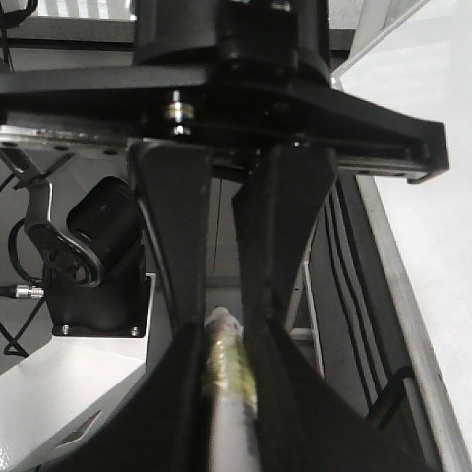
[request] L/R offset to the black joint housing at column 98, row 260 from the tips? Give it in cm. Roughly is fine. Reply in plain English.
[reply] 11 centimeters to the left, more or less.
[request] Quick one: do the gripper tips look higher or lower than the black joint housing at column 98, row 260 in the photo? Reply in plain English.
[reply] In the photo, the gripper tips appear lower than the black joint housing at column 98, row 260.
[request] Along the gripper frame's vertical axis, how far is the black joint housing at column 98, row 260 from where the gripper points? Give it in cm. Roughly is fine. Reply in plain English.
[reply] It's 9 centimeters down in the gripper's frame.
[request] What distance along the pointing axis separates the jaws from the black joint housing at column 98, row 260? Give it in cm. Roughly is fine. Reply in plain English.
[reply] 26 centimeters more.
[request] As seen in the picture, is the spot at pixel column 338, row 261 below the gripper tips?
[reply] No.
